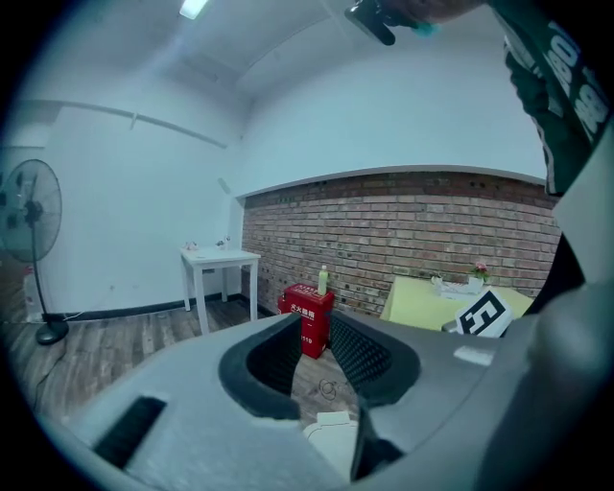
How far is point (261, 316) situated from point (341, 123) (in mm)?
2008

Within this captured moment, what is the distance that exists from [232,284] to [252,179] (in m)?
1.356

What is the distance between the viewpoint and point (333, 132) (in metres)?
0.936

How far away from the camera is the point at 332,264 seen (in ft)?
3.602

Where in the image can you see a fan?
[24, 222]

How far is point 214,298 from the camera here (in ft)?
5.460

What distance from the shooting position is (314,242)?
119.4 centimetres

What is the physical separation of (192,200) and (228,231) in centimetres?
57.6

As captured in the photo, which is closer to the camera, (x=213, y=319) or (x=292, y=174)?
(x=292, y=174)

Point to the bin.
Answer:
[334, 435]

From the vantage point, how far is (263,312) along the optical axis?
5.140ft

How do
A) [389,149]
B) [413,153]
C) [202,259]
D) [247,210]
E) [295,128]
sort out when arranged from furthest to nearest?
1. [247,210]
2. [295,128]
3. [202,259]
4. [389,149]
5. [413,153]

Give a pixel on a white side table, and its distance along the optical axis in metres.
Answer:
[219, 258], 0.968 metres

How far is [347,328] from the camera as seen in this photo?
75mm

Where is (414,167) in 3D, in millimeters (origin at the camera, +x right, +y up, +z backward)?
(616, 447, -681)

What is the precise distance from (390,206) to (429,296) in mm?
602

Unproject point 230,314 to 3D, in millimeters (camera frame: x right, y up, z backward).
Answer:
(-902, -810, -1441)

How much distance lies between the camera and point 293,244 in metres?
1.323

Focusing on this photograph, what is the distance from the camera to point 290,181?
46.01 inches

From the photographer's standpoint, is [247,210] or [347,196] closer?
[347,196]
